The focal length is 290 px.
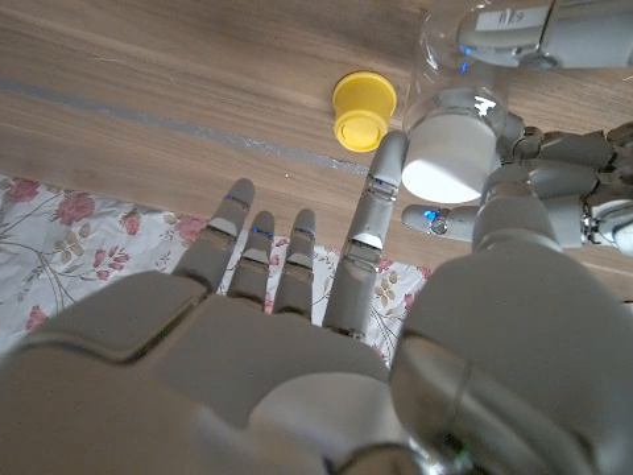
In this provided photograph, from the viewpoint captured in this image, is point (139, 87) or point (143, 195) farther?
point (143, 195)

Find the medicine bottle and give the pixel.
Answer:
(455, 60)

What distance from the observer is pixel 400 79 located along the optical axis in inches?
9.29

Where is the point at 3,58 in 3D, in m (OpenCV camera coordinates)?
(-0.290, -0.153, 0.283)

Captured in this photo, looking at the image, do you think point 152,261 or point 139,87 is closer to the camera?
point 139,87

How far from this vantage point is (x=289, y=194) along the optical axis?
42.1cm

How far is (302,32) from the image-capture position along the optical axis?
216 millimetres

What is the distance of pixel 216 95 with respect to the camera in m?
0.281

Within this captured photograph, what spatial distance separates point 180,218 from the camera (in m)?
0.563

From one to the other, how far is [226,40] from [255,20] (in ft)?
0.102

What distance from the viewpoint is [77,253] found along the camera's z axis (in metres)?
0.514

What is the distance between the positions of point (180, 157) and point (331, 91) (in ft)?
0.748

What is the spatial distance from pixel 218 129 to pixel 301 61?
0.130 meters

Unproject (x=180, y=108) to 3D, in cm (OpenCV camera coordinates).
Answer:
(-13.9, -12.1, 30.5)

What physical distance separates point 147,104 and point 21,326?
41.9 centimetres

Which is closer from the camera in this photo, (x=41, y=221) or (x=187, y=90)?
(x=187, y=90)

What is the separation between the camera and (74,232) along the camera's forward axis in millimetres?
525

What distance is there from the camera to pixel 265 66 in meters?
0.245
